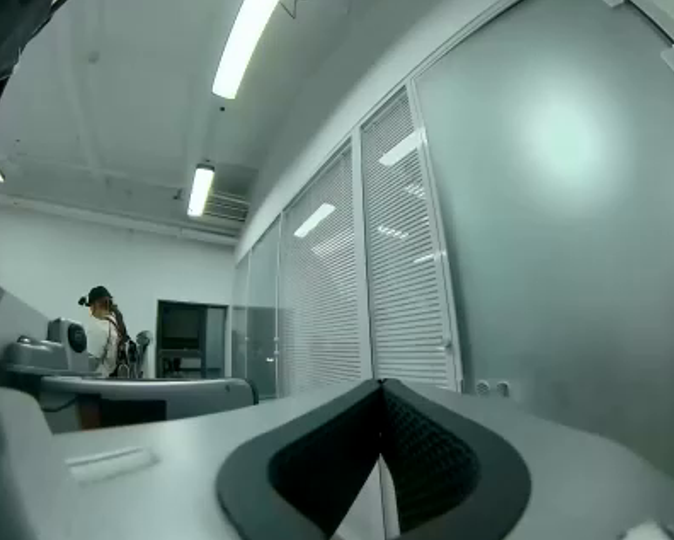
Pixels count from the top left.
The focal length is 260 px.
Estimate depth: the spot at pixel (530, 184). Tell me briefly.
Roughly 0.532 m.
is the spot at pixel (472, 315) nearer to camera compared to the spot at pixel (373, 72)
Yes
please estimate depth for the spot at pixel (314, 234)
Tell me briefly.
1.614 m from the camera.
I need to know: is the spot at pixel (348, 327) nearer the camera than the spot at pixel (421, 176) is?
No
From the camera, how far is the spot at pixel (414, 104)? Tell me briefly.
About 0.943 m from the camera.
